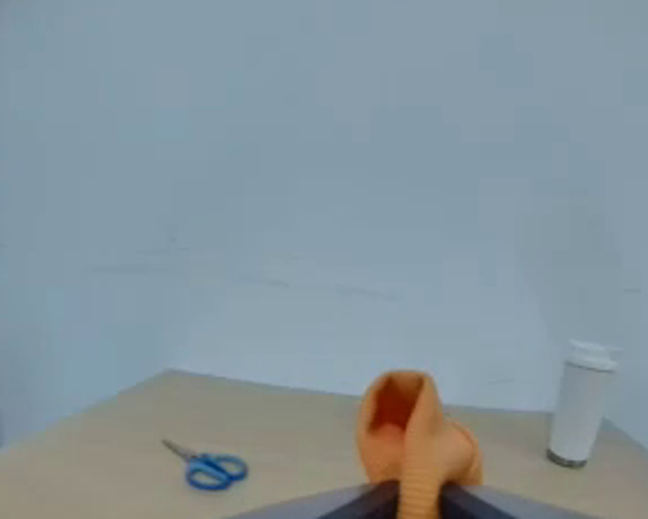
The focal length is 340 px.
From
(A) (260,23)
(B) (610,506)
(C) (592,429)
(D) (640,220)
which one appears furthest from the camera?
(A) (260,23)

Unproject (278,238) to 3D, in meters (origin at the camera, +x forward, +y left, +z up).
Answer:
(0.717, 0.092, 0.044)

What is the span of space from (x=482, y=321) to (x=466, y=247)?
0.157 m

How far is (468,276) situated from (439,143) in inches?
10.96

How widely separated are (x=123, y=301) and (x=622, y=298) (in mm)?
1143

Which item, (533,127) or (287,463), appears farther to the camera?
(533,127)

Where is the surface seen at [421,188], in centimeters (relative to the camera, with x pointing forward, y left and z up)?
(66.4, -18.7, 14.6)

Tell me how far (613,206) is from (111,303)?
1168 millimetres

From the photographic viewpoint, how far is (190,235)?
758 mm

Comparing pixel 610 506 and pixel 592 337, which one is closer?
pixel 610 506

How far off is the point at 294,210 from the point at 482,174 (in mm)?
385

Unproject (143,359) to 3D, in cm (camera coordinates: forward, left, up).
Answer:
(77.7, 43.5, -22.1)

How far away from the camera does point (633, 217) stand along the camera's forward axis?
1.851 ft

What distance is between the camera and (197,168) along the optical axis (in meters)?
0.761

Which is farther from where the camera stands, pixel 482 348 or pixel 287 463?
pixel 482 348

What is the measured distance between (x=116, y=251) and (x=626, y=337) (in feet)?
3.924

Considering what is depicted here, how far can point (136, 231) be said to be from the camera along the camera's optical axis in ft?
2.585

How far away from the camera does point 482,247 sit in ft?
2.080

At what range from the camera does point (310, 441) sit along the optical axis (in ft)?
1.546

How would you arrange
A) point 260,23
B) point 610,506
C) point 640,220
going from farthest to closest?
point 260,23, point 640,220, point 610,506

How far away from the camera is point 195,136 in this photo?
76.6 centimetres

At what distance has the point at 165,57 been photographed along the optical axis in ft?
2.617

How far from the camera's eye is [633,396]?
538 millimetres
